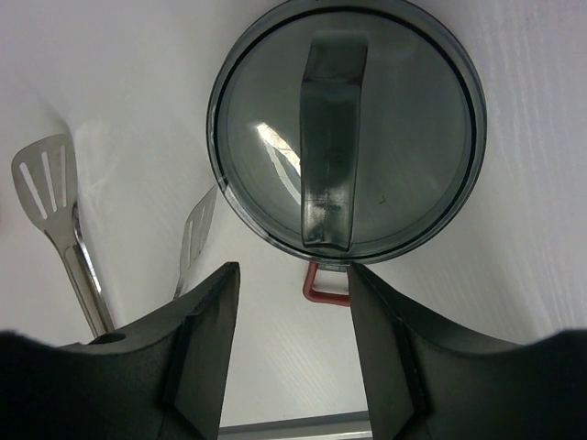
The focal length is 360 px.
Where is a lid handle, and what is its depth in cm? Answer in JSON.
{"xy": [337, 59], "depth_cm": 14.7}
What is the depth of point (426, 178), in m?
0.187
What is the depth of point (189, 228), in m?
0.245
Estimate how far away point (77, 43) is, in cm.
19.6
